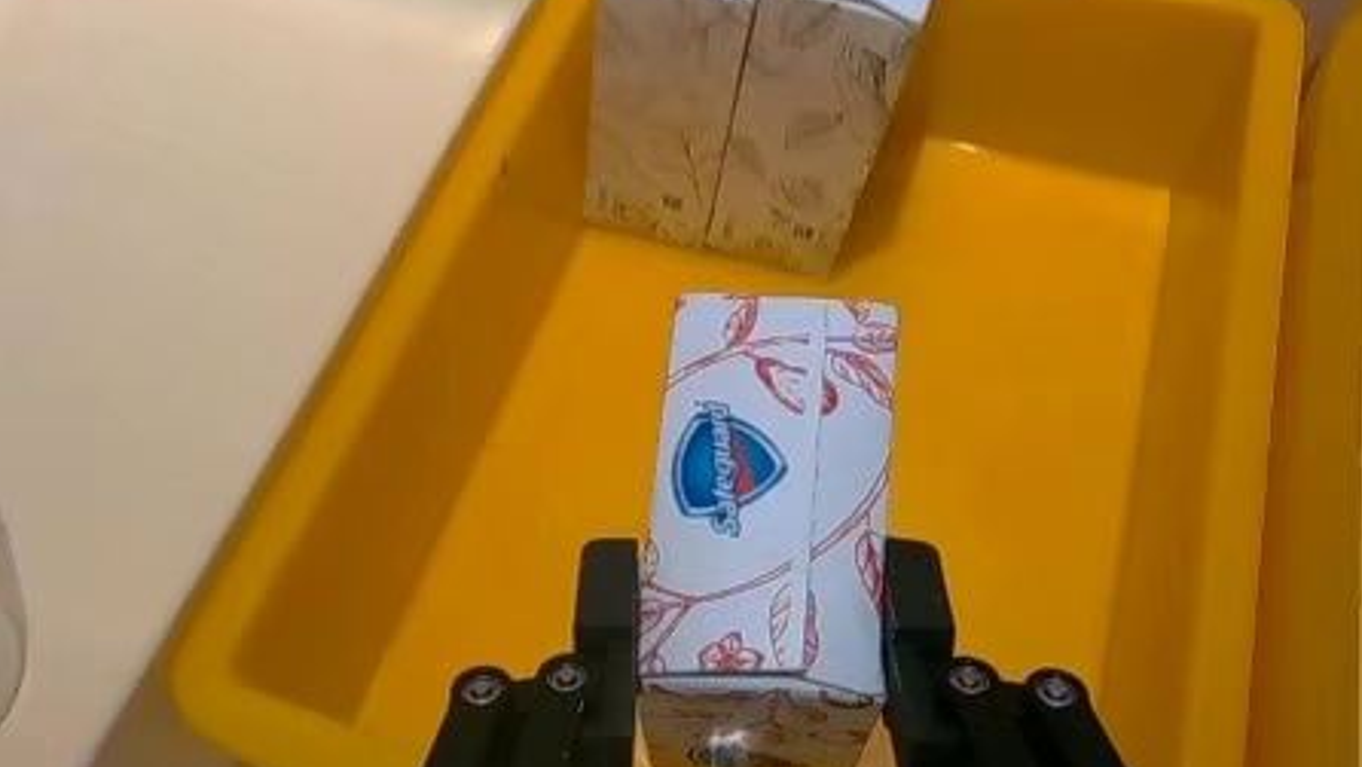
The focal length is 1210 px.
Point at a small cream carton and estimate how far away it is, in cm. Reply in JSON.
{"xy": [761, 505], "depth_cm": 16.2}
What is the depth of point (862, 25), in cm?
25.1
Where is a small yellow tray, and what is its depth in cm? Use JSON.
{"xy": [1094, 380], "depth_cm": 31.4}
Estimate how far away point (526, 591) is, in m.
0.287
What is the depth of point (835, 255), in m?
0.318
